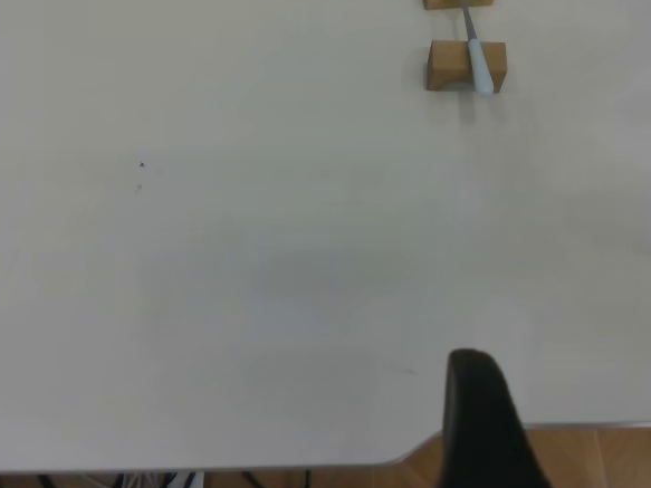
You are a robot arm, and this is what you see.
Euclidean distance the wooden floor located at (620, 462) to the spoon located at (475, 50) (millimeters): 1105
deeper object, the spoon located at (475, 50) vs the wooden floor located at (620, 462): wooden floor
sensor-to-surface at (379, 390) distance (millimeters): 466
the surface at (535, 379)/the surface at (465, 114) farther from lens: surface at (465, 114)
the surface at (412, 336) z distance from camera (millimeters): 481
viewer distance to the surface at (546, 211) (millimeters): 524
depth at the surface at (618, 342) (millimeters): 478
